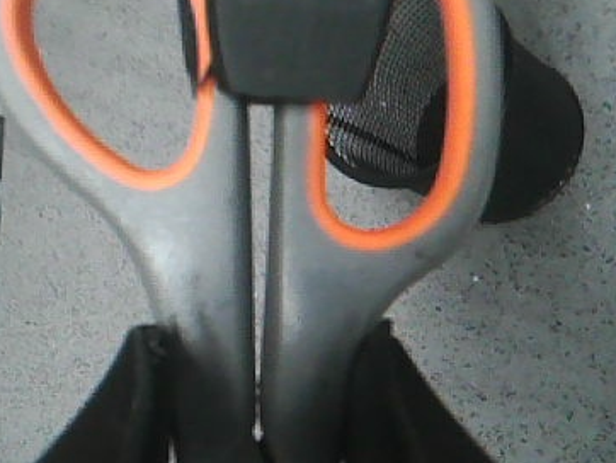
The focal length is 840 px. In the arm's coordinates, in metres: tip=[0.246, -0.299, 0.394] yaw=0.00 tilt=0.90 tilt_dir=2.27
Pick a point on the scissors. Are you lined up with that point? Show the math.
Scissors: pixel (232, 240)
Spot straight below the gripper: (263, 395)
Offset right in the image ≈ 0.007 m, ignoring height (the point only appears left of the landing spot because of the viewpoint)
Offset up in the image ≈ 0.018 m
Image right, in the arm's axes = (cos(yaw), sin(yaw)) = (cos(0.00), sin(0.00)) = (1.000, 0.000)
Image up, in the arm's axes = (-sin(yaw), cos(yaw)) = (0.000, 1.000)
Move = offset right × image right + offset up × image up = 0.007 × (1.000, 0.000) + 0.018 × (0.000, 1.000) = (0.007, 0.018) m
Target = tip + move = (0.246, -0.299) + (0.007, 0.018) = (0.253, -0.281) m
Distance to move = √(0.007² + 0.018²) = 0.019 m
Lined up (within 0.02 m)? 0.019 < 0.02, so yes
